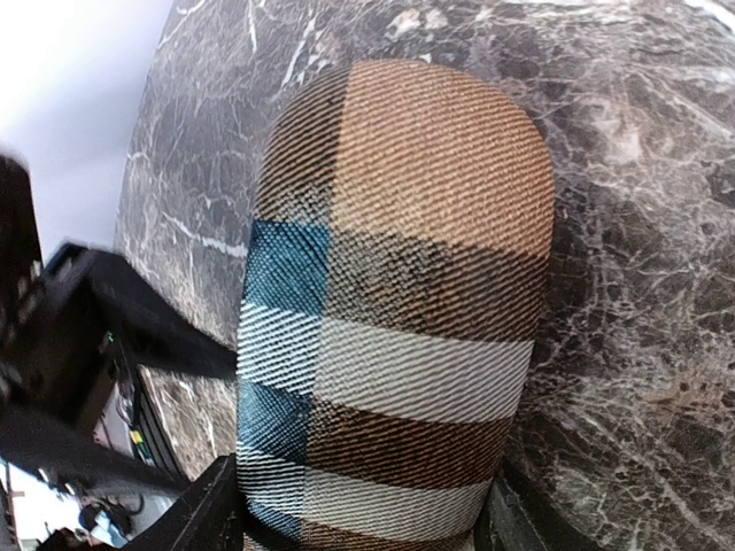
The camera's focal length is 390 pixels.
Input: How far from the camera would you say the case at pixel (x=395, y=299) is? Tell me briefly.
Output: Its depth is about 68mm.
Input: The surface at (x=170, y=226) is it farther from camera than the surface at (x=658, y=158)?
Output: Yes
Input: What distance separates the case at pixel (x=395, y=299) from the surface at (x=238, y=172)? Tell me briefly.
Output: My estimate is 173mm.
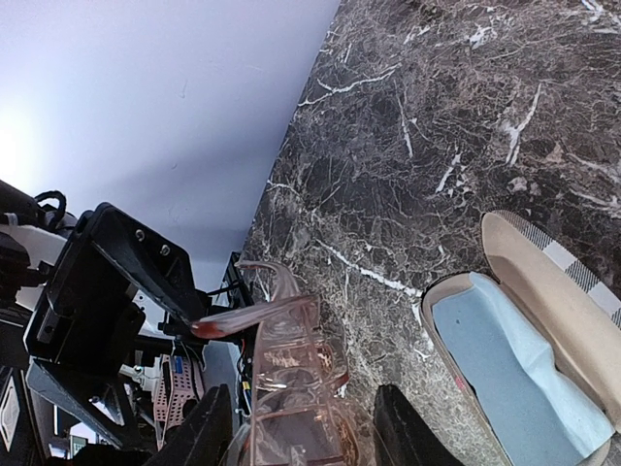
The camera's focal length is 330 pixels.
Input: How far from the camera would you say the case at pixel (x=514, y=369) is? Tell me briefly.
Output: Its depth is about 159mm.
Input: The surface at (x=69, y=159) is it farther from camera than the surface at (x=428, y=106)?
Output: Yes
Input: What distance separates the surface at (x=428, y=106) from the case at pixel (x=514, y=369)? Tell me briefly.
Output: My estimate is 250mm.
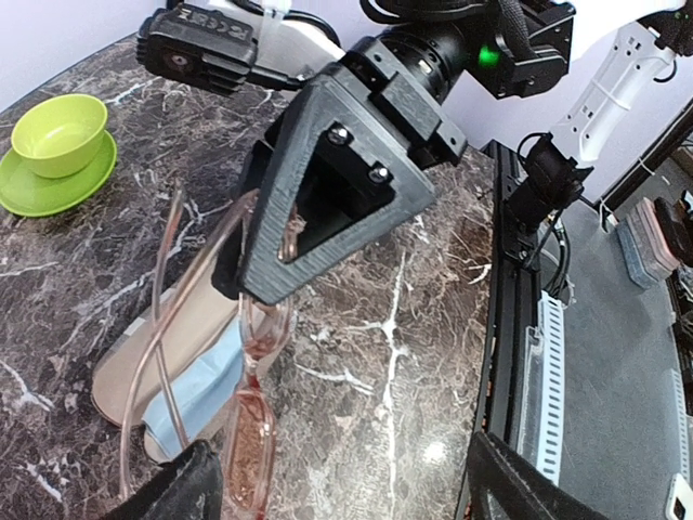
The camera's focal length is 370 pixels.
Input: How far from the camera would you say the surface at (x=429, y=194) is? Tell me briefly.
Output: Its depth is about 140mm.
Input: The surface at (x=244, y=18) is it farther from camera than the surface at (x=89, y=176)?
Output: No
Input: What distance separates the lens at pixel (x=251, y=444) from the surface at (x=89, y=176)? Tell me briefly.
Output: My estimate is 348mm.
